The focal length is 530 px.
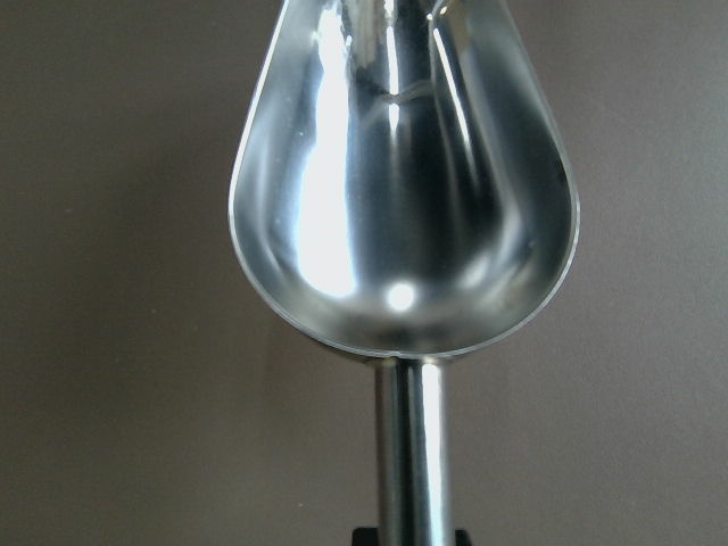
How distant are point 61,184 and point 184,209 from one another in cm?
5.7

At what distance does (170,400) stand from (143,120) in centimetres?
12.4

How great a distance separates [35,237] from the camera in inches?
8.83

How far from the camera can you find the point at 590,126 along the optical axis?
0.226m

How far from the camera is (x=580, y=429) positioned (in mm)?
200

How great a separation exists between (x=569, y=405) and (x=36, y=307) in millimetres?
218

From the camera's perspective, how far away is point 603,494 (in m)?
0.195

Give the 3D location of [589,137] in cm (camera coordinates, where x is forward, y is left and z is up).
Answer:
(22.5, -9.6, 5.8)

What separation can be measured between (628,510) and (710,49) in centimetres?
19.9

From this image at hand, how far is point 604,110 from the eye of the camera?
22.8cm

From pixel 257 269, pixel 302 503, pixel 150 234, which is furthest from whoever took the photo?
pixel 150 234

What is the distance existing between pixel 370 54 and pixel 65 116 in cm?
15.4

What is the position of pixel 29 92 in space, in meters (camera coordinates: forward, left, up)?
(0.239, 0.154, 0.082)

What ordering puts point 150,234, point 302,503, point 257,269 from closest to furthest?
point 257,269
point 302,503
point 150,234

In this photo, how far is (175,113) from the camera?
235mm

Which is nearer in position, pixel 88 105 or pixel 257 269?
pixel 257 269

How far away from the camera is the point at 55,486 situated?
202 millimetres

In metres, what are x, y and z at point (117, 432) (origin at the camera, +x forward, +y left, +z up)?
(0.206, 0.097, -0.063)

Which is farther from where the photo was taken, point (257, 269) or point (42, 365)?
point (42, 365)

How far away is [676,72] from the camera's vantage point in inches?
9.07

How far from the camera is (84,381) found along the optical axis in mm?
210

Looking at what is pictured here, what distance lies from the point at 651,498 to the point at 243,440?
15.4cm

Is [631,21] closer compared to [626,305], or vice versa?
[626,305]
